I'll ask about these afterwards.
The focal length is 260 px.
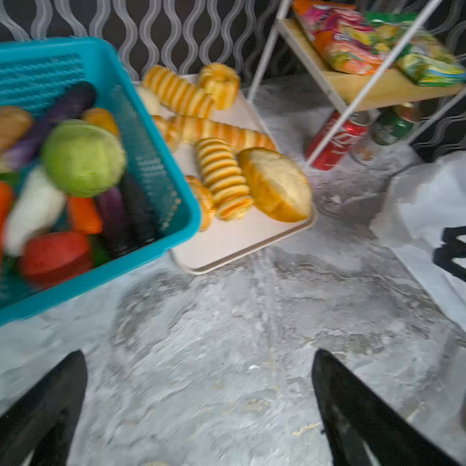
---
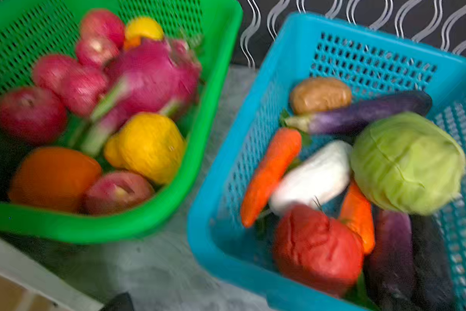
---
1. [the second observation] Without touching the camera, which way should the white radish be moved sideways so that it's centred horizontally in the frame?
left
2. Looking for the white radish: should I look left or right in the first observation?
left
